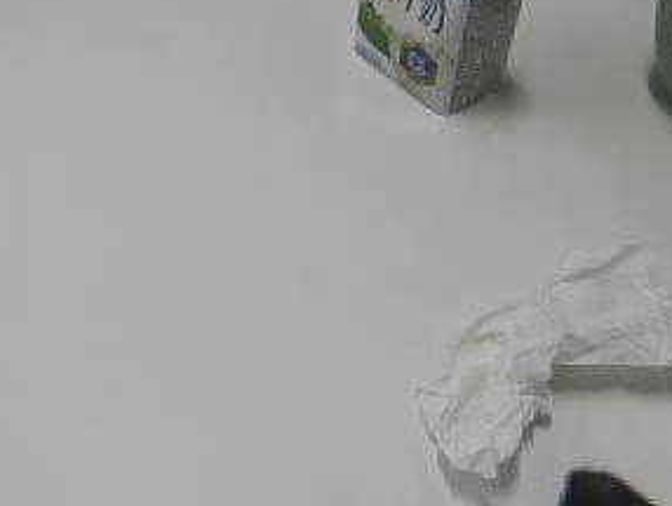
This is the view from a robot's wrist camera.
Query: Depth reading at the spot at 541,410 in cm? Return JSON.
Result: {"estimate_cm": 42.8}
Query: Farther one, the spot at 445,78 or the spot at 381,504? Return JSON.
Result: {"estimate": "spot at 445,78"}
Query: Tell me the distance from the viewpoint to the spot at 454,238. Use cm. Return JSON.
Result: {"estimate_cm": 48.5}
Query: How far does the spot at 43,130 lie from the point of view of this shot in cm? Return JSON.
Result: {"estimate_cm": 51.6}
Query: What is the distance between the camera and the spot at 602,307 in cm? Return JSON.
Result: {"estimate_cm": 43.9}
